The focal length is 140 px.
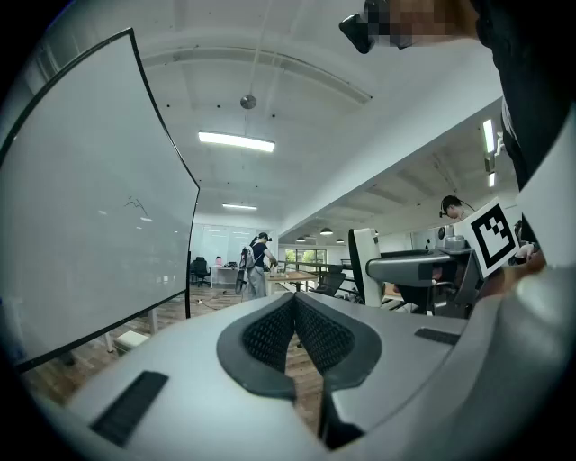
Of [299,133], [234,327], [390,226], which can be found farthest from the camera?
[390,226]

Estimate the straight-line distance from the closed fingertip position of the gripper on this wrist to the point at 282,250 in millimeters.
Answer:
5490

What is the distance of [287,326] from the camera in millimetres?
91

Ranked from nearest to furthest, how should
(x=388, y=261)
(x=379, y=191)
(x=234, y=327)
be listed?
(x=234, y=327) → (x=388, y=261) → (x=379, y=191)

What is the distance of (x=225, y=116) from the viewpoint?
2054 mm

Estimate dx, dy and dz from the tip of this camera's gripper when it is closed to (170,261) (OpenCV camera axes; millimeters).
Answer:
(-799, 173, 621)

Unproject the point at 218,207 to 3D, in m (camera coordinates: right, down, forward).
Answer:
(-2.884, -0.836, 5.193)

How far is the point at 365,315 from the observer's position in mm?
64

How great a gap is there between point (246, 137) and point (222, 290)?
410.2cm

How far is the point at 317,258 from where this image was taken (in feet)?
17.089

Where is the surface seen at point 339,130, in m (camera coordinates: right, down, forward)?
(1.086, -2.077, 2.421)

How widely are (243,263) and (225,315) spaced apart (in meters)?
2.442

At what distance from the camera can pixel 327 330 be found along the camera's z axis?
0.068m

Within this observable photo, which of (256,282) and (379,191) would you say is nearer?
(256,282)

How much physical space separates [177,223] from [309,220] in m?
3.422

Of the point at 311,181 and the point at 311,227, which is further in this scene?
the point at 311,227

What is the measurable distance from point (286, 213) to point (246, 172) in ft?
8.073

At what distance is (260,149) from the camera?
2.062m

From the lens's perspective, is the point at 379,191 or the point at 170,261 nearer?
the point at 170,261

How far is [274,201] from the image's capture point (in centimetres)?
572.0

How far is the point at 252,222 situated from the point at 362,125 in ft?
16.194

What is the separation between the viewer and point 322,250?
17.737ft

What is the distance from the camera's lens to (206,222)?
4.873 metres

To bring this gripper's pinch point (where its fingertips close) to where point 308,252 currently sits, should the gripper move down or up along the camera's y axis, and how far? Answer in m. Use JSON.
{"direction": "down", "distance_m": 0.943}

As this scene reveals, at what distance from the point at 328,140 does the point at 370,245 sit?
3.348 meters

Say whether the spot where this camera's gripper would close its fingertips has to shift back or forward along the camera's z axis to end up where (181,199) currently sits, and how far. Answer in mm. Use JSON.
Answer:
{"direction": "forward", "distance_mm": 717}

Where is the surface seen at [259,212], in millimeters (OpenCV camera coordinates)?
(-1262, -654, 5842)
